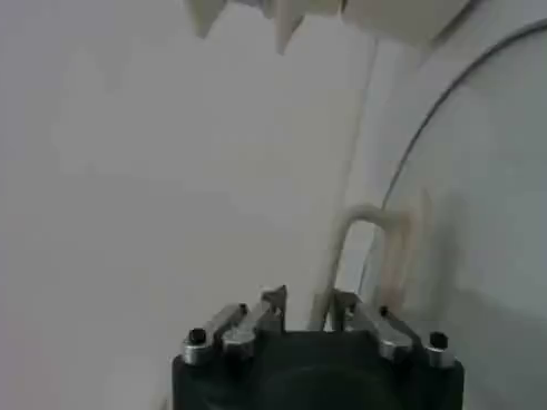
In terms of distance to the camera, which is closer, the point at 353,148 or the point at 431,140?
the point at 431,140

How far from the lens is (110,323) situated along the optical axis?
52.5 centimetres

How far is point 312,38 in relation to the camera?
1.849 ft

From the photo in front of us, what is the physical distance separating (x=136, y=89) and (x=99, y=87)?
5.0 centimetres

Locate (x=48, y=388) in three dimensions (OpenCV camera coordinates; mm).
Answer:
(-313, 255, 522)

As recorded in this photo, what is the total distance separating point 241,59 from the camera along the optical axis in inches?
21.73

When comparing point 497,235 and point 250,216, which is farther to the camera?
point 250,216

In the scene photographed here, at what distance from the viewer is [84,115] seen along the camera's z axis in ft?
1.718

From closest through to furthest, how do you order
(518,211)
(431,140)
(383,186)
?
(518,211) < (431,140) < (383,186)

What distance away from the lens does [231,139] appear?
0.543m

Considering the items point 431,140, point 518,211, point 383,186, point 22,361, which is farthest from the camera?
point 22,361

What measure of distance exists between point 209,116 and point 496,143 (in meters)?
0.418

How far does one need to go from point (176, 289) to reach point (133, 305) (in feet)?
0.208

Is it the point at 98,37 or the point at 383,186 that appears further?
the point at 98,37

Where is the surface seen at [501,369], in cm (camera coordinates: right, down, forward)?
(10.3, 7.4, 16.0)

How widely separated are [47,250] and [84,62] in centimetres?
26.6

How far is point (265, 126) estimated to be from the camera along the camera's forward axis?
54.8 cm

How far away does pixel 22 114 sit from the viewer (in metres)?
0.516

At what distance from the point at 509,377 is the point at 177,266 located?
0.452m

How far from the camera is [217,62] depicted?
1.794 ft

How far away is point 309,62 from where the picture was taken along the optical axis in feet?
1.841

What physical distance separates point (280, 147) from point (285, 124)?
0.120 ft

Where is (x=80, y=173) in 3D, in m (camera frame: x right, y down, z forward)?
(-0.267, -0.044, 0.520)
